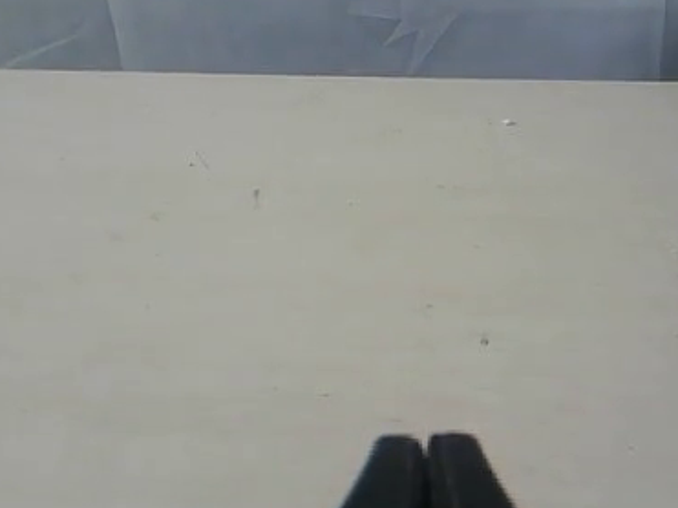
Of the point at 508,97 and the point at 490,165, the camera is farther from the point at 508,97.
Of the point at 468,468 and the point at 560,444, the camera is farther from the point at 560,444.
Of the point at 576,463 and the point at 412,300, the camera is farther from the point at 412,300.
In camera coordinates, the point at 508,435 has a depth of 37.2 centimeters.
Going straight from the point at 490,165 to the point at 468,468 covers 48.2 centimeters.
